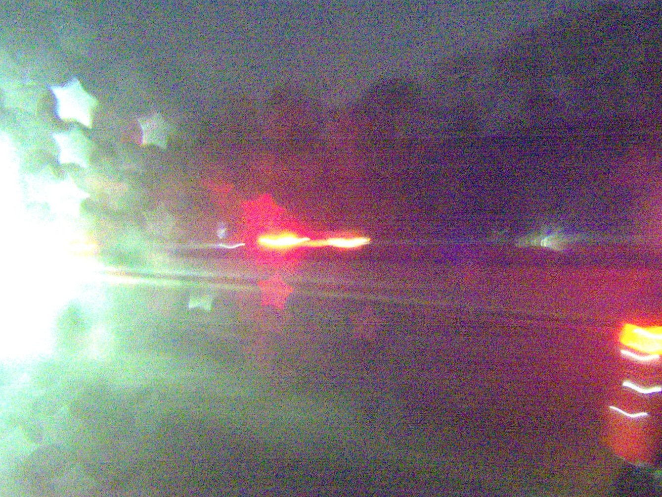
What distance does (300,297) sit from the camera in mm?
13638

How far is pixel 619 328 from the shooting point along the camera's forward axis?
2.57 meters

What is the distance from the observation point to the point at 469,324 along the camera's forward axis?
9634 millimetres

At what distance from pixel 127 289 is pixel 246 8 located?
16.6 m

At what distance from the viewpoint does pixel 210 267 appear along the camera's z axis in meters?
16.6

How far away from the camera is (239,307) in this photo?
444 inches

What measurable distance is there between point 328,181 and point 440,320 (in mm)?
50634

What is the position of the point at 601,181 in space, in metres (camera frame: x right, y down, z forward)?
(19.66, -4.70, 37.12)

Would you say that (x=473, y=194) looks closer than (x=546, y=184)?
No

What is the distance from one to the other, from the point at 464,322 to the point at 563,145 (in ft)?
153

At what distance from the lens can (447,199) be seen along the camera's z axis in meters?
44.2

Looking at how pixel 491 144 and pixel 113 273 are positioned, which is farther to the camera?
pixel 491 144

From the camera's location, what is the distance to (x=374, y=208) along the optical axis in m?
48.2

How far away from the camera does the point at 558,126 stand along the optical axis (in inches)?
1980

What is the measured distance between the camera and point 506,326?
29.8 ft

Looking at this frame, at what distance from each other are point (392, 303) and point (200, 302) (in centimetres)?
483

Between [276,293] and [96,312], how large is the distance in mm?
5111

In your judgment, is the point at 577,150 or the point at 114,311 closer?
the point at 114,311

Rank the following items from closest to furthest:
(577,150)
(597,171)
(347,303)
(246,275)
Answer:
(347,303) → (246,275) → (597,171) → (577,150)

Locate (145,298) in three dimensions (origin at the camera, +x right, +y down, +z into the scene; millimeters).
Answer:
(-5226, 1362, 13567)

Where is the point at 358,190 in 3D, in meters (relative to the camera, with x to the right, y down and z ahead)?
(2.91, -6.13, 53.81)

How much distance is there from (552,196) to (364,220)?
654 inches

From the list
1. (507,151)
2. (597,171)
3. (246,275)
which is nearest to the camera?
(246,275)
